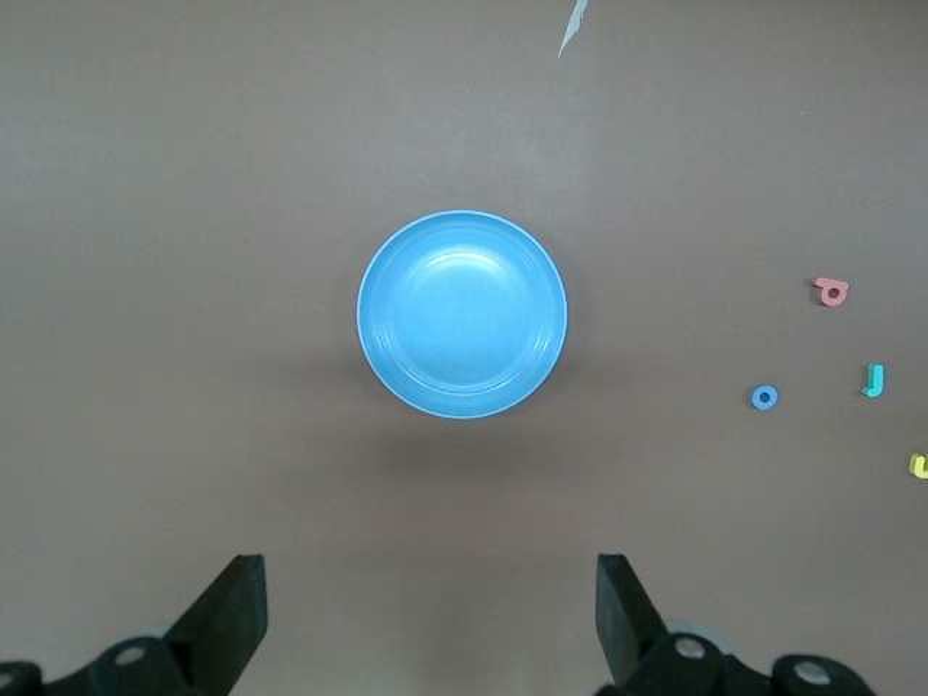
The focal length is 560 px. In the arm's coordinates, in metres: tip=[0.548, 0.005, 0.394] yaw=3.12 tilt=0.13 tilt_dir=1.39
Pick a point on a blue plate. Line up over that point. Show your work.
Blue plate: pixel (461, 300)
Spot straight below the gripper: (466, 330)
Offset right in the image: about -0.004 m
Offset up in the image: about 0.029 m
Image right, in the arm's axes = (cos(yaw), sin(yaw)) = (cos(3.12), sin(3.12)) = (-1.000, 0.022)
Image up, in the arm's axes = (-sin(yaw), cos(yaw)) = (-0.022, -1.000)
Move = offset right * image right + offset up * image up = -0.004 * (-1.000, 0.022) + 0.029 * (-0.022, -1.000) = (0.003, -0.029) m
Target = tip + move = (0.548, 0.005) + (0.003, -0.029) = (0.551, -0.024) m
Distance to move = sqrt(0.003^2 + (-0.029)^2) = 0.029 m
Lined up already (within 0.02 m)? 0.029 >= 0.02, so no
